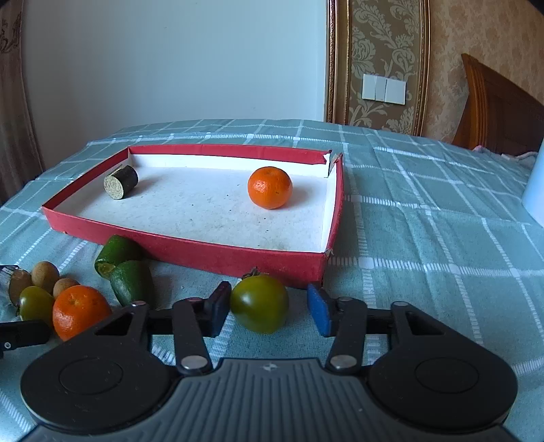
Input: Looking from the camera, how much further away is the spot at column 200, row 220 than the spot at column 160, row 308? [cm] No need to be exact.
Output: Approximately 9 cm.
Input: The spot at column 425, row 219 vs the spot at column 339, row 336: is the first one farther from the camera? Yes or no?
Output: Yes.
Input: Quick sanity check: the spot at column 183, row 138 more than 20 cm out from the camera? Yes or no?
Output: Yes.
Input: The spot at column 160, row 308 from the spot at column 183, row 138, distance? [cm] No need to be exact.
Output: Approximately 42 cm.
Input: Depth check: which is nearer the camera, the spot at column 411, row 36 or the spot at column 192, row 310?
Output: The spot at column 192, row 310.
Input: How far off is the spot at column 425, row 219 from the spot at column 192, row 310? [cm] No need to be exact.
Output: Approximately 26 cm.
